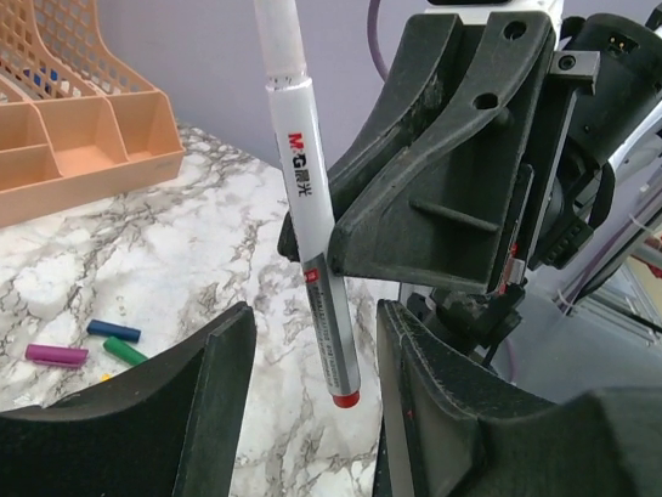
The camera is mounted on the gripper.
- 3D dist the surface at x=542, y=22 to the peach desk organizer at x=41, y=136: 463mm
- 3D dist the surface at x=186, y=190 to the surface at x=23, y=335: 281mm
- 3D dist the surface at x=520, y=237 to the surface at x=566, y=327: 656mm
- 3D dist the surface at x=250, y=75 to the surface at x=299, y=258: 661mm
- the peach desk organizer at x=41, y=136 compared to the surface at x=250, y=75, nearer: the peach desk organizer at x=41, y=136
- the surface at x=186, y=190 z-depth: 608mm
- closer: the surface at x=566, y=327 or the surface at x=299, y=258: the surface at x=299, y=258
